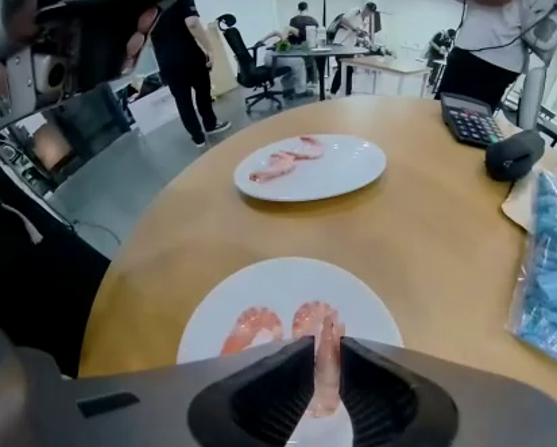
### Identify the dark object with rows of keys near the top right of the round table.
It looks like a calculator.

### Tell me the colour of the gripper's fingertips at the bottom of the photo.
The gripper's fingertips are black.

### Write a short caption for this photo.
Robot gripper picking up shrimp from a plate

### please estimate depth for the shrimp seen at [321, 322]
12.7 cm.

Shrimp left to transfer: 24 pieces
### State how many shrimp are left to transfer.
There are 24 pieces left to transfer.

